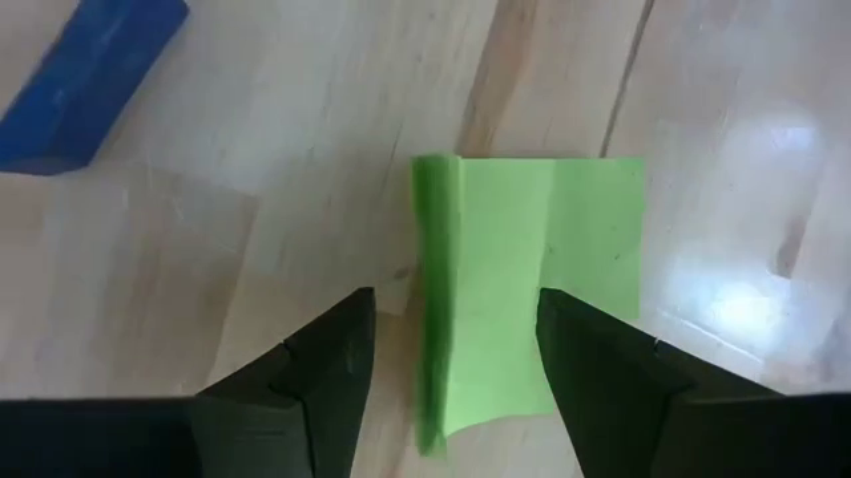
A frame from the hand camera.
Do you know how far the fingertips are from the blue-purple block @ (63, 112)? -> 0.095 m
